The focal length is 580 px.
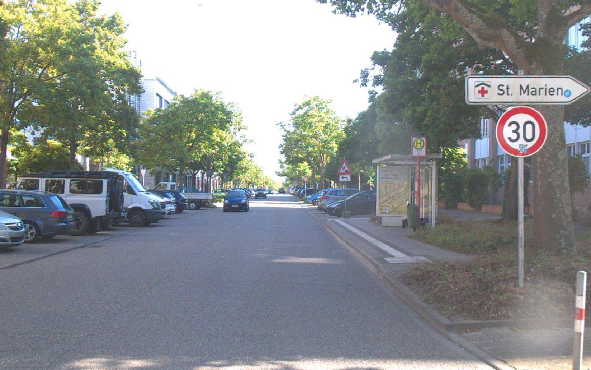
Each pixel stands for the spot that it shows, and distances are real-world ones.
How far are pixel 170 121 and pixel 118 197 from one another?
95.1 feet

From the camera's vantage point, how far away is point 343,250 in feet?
52.1

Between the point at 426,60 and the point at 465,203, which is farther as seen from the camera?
the point at 465,203

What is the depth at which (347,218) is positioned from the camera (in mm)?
28100

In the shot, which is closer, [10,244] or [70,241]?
[10,244]

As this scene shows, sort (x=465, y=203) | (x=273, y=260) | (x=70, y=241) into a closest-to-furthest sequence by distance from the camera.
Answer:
(x=273, y=260) < (x=70, y=241) < (x=465, y=203)

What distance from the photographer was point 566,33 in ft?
29.1

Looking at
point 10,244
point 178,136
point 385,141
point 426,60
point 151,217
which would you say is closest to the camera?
point 10,244

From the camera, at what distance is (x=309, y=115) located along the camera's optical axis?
70249mm

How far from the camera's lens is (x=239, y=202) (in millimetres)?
40657

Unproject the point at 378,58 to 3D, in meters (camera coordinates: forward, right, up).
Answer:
(21.71, 3.13, 4.51)

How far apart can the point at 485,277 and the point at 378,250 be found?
21.4ft

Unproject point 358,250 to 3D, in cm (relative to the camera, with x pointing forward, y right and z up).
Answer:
(1490, 161, -160)

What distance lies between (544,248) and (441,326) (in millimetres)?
1908

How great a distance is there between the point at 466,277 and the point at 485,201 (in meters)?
29.5

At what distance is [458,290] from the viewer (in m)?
7.36

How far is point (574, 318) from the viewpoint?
493cm

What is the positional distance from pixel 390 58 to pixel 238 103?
176ft

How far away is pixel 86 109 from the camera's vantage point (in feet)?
101

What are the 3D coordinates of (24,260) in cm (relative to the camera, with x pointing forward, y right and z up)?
(1264, -592, -158)

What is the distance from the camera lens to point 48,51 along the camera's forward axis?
2540 centimetres

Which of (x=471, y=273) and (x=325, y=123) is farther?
(x=325, y=123)

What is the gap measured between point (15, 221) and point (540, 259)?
12.1 metres
